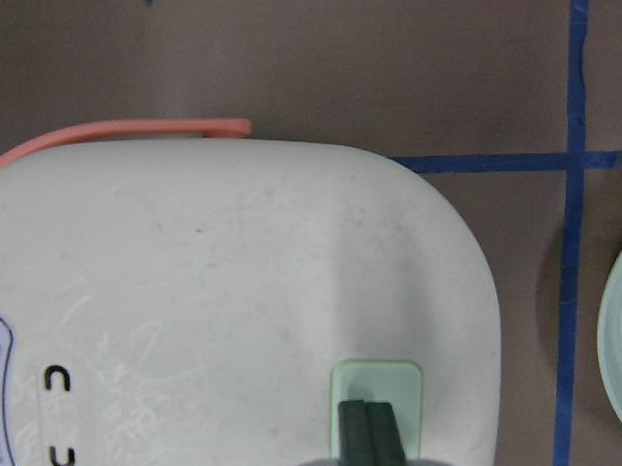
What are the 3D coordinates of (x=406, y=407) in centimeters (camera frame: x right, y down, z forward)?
(2.8, 5.0, 15.8)

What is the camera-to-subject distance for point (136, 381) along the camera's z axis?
165mm

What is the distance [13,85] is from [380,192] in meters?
0.29

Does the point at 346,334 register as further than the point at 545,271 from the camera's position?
No

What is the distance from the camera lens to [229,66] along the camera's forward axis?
0.33m

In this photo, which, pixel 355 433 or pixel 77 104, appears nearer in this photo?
pixel 355 433

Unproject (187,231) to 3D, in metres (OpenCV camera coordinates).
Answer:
(-0.035, 0.000, 0.159)

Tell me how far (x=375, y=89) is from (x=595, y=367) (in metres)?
0.21

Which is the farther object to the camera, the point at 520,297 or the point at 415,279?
the point at 520,297

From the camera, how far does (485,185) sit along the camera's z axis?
324mm

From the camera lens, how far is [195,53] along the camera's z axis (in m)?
0.33

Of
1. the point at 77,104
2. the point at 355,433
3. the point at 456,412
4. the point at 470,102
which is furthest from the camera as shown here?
the point at 77,104

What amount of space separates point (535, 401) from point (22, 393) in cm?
29.0

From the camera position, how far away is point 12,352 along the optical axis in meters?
0.17

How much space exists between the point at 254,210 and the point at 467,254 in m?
0.06

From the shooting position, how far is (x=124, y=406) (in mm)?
166

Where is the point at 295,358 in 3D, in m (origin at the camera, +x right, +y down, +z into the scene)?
(-0.004, 0.036, 0.159)

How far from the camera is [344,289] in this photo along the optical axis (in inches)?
6.14

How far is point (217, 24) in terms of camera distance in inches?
12.89

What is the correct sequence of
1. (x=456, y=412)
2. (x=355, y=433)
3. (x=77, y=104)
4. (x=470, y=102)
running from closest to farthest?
(x=355, y=433), (x=456, y=412), (x=470, y=102), (x=77, y=104)

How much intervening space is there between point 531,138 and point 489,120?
26 millimetres

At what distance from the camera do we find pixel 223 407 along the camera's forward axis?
0.534 ft

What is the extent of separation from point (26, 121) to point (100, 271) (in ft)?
0.76
